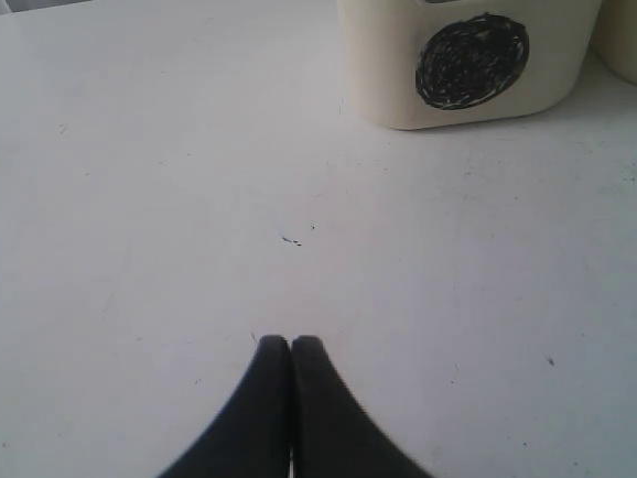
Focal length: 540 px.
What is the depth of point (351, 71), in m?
0.370
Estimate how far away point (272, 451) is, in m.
0.075
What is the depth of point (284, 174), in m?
0.366
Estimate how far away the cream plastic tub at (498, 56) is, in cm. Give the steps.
Real size ≈ 14.4 cm
Opposite edges: (348, 60), (582, 60)
Size in pixels = 582 - 348 = 234 px
Distance from the camera = focal length * real size / size in pixels = 540 * 14.4 / 234 = 33.2 cm
